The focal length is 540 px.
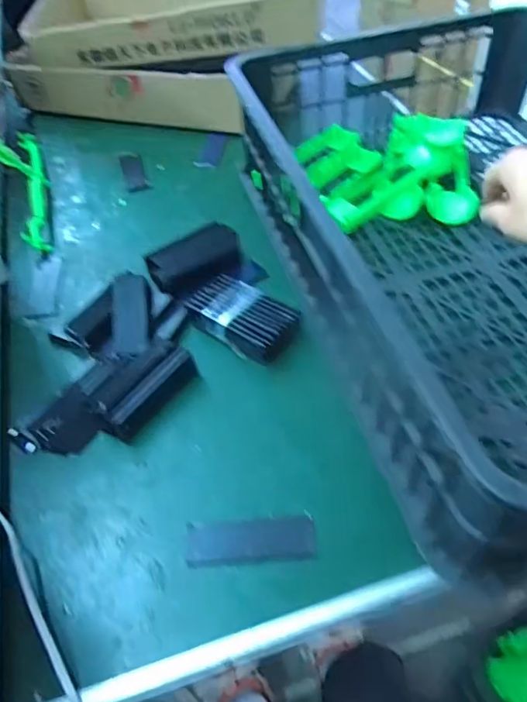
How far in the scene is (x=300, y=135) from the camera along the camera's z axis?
72.5cm

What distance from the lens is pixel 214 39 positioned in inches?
29.29

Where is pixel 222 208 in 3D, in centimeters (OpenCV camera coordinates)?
(-5.2, -17.8, 66.7)

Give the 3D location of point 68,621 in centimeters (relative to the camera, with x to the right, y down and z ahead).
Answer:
(-13.2, 18.4, 36.3)

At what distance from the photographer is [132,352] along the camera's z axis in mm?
498

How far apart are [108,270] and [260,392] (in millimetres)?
260

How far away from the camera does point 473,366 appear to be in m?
0.476

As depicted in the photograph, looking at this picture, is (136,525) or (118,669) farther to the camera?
(136,525)

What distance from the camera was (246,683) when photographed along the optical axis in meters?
0.790

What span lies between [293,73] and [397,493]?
51.9 cm

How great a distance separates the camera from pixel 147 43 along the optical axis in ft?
2.506

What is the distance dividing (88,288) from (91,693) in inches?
15.75

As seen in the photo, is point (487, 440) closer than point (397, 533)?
No

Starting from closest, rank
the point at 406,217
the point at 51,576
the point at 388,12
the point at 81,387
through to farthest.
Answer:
1. the point at 51,576
2. the point at 81,387
3. the point at 406,217
4. the point at 388,12

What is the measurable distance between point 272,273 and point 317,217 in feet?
0.504

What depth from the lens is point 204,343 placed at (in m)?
0.521

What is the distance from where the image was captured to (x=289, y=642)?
354 millimetres

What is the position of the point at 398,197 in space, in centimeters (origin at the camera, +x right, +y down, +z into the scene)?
(15.6, -17.7, 61.8)

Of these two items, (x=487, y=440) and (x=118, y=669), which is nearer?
(x=118, y=669)

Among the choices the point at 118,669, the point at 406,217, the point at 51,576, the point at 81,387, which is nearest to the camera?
the point at 118,669

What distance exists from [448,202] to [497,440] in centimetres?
31.0

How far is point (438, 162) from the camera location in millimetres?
638

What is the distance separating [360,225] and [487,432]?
0.961 feet
